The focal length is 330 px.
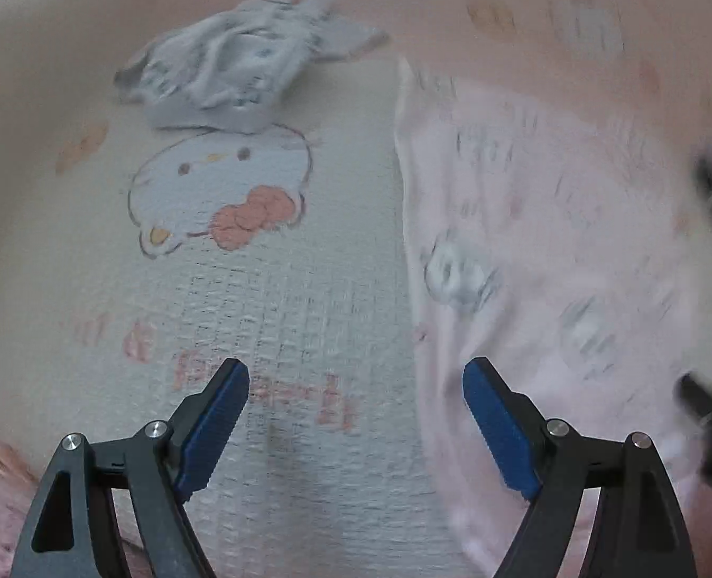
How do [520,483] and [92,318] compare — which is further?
[92,318]

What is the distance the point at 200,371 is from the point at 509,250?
190 millimetres

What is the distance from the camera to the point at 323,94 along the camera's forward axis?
0.248 m

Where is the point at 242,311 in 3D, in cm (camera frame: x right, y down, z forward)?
(-6.0, 1.3, 16.6)

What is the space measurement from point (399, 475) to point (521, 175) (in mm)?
217

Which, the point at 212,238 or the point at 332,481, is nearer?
the point at 332,481

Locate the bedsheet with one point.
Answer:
[255,242]

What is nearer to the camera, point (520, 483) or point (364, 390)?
point (520, 483)

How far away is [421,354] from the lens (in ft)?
0.520

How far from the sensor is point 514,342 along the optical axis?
16.0cm

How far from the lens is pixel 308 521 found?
0.403ft

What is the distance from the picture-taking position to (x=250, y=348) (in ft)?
0.519

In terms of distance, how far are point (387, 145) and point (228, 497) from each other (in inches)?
9.56

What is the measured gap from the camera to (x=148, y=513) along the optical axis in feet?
0.140

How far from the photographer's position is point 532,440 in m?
0.067

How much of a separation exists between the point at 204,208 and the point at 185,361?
100 mm

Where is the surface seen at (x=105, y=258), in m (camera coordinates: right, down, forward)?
(-0.174, -0.019, 0.176)

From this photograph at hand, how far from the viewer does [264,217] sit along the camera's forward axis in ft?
0.628

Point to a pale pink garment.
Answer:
[545,252]

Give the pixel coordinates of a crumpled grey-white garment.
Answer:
[239,67]
